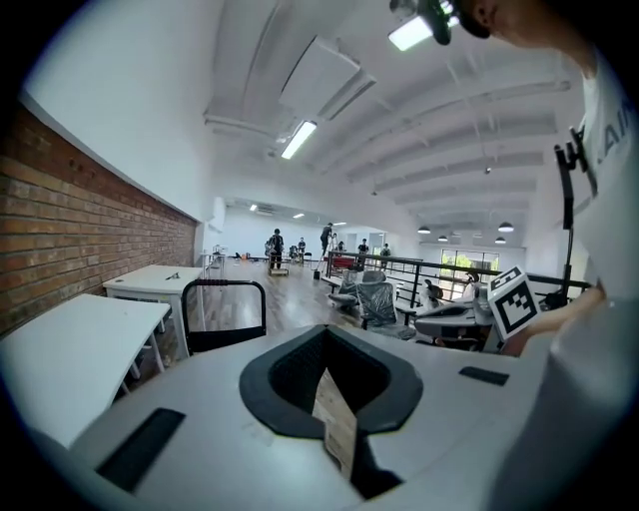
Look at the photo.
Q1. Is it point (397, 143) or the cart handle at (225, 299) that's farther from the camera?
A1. point (397, 143)

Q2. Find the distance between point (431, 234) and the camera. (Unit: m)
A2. 5.04

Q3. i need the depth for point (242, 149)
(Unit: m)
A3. 2.98

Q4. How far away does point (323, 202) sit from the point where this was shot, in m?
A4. 4.46

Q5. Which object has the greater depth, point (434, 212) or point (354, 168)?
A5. point (434, 212)

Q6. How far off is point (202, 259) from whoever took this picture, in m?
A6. 2.91

